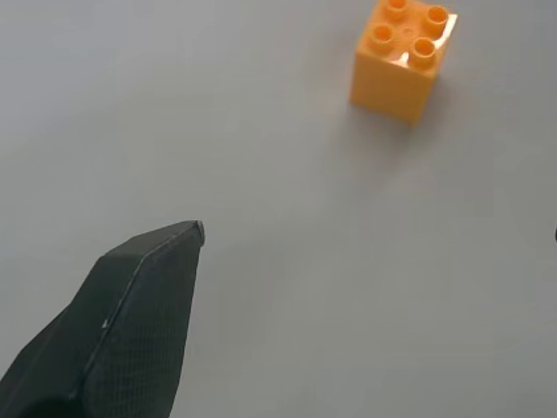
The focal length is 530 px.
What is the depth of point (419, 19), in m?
0.203
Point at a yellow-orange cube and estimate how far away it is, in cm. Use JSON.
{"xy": [401, 47], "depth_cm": 19.8}
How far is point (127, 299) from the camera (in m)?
0.068
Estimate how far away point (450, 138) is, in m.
0.216
